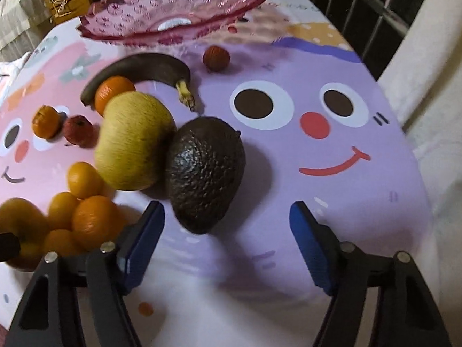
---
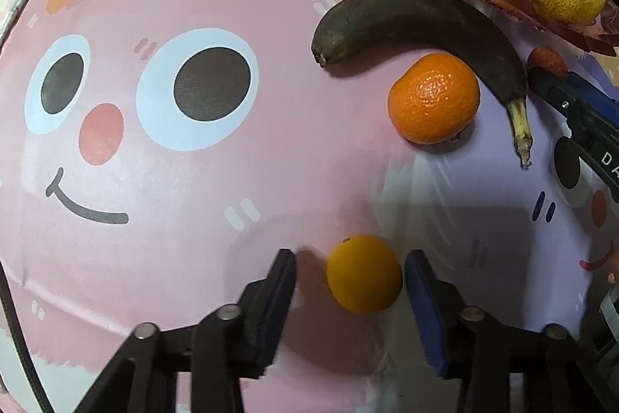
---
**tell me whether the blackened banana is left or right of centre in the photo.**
right

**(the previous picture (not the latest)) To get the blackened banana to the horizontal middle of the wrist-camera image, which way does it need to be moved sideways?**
right

